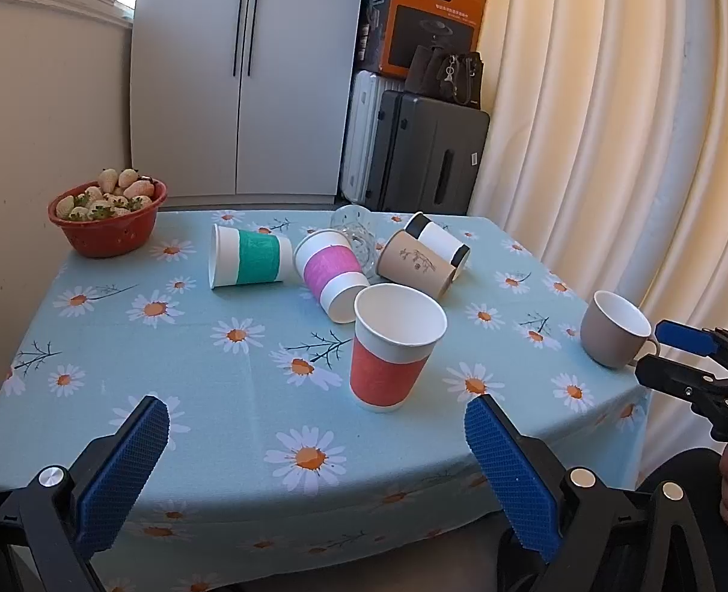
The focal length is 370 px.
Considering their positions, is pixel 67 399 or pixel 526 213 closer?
pixel 67 399

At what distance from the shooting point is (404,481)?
271 millimetres

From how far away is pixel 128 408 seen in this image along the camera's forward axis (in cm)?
25.5

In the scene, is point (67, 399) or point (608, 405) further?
point (608, 405)

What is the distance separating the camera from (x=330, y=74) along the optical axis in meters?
1.486

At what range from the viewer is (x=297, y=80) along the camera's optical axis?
1.458 m

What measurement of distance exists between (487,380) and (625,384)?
22.9 centimetres

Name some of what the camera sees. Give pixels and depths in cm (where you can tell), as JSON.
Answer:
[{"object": "clear glass", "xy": [357, 230]}, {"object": "pink cup", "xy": [331, 274], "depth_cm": 38.9}, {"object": "beige mug", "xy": [612, 328], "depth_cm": 38.7}, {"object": "green cup", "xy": [250, 255], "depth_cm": 39.8}, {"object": "blue daisy tablecloth", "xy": [222, 376], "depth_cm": 31.1}, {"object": "white-and-black cup", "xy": [439, 242], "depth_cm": 50.8}]

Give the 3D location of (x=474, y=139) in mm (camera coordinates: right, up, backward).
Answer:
(448, 612, -1335)

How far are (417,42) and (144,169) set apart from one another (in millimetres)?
1339

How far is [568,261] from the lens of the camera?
3.633 feet

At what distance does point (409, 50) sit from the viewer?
1267 mm

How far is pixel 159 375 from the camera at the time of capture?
293mm

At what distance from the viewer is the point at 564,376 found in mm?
396

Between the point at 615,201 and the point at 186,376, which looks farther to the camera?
the point at 615,201

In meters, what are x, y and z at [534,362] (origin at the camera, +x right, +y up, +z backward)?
(0.207, -0.078, -0.410)

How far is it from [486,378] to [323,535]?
22.9cm

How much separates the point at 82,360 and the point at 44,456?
0.374 feet
